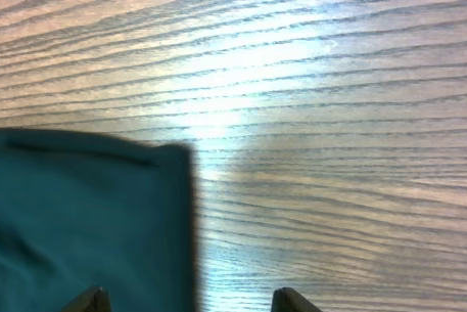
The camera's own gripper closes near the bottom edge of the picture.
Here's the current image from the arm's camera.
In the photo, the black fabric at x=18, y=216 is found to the left of the gripper.
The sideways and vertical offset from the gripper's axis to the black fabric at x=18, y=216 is 13.9 centimeters to the left and 6.5 centimeters down.
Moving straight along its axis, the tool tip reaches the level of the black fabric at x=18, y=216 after 15.9 centimeters.
